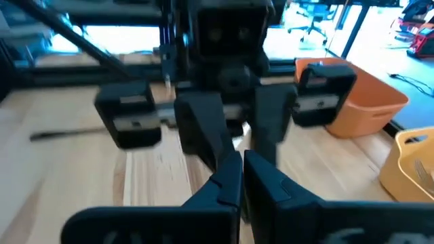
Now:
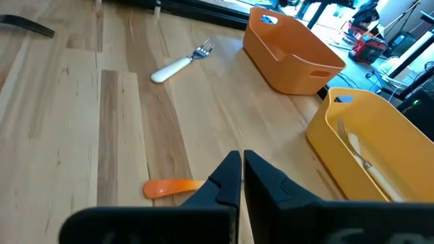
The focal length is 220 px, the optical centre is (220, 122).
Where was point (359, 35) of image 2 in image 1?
[415, 29]
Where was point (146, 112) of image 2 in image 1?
hidden
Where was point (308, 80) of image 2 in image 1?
[370, 122]
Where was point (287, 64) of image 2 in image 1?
[344, 114]
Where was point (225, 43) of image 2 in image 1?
hidden
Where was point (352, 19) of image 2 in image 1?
[402, 15]
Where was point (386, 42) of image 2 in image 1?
out of view
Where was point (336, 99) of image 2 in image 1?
[407, 141]
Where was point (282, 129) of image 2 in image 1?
[352, 179]
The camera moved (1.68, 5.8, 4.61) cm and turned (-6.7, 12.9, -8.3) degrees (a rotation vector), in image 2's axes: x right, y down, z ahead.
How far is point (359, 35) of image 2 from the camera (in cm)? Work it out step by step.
Match in image 1: (415, 29)
Lens distortion: small
Corrected for the turn = (415, 29) rotated by (6.7, -12.9, 8.3) degrees = (358, 38)
Shift in y = 38 − 35 = 3 px, too small to triangulate
Depth by eye ≈ 404.5 cm
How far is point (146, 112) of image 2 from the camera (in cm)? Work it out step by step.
Match in image 1: hidden, so can't triangulate
Depth by eye ≈ 26.6 cm
